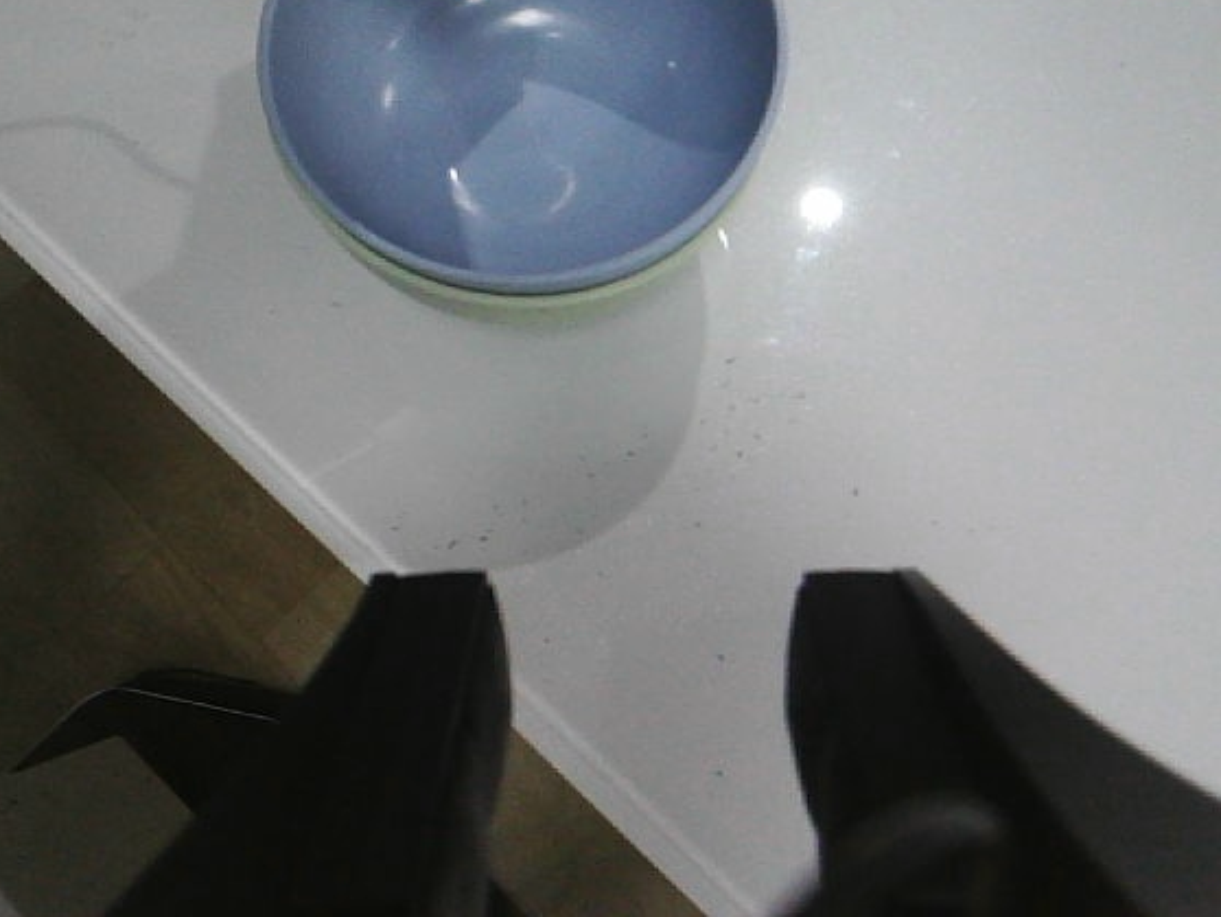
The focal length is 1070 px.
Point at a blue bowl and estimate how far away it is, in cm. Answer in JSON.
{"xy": [530, 108], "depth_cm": 34.0}
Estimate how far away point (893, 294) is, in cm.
32.9
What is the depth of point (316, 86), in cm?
29.9
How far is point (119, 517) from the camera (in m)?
1.042
